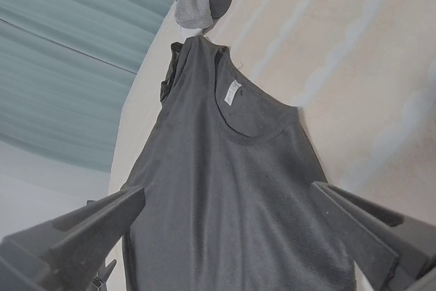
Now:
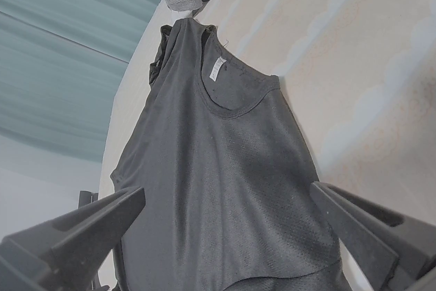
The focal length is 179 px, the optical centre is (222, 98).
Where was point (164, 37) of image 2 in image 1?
[175, 54]
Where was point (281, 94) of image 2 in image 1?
[300, 126]
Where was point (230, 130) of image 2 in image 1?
[248, 157]
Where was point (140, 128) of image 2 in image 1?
[151, 144]
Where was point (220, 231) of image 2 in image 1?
[239, 255]
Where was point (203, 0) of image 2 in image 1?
[214, 18]
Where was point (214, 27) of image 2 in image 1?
[227, 48]
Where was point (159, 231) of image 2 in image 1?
[175, 250]
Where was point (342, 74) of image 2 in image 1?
[361, 110]
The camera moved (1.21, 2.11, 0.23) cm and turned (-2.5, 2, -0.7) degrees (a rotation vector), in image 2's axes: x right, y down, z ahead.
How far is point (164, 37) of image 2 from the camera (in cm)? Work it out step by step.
In image 1: (175, 54)
Lens distortion: small
Without the rotation = (175, 54) rotated by (2.5, -2, 0.7) degrees = (168, 45)
Parallax in y = 45 - 37 = 8 px, too small to triangulate
Depth ≈ 40.4 cm
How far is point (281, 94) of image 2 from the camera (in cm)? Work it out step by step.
In image 1: (300, 126)
Lens distortion: too large to triangulate
Depth ≈ 14.2 cm
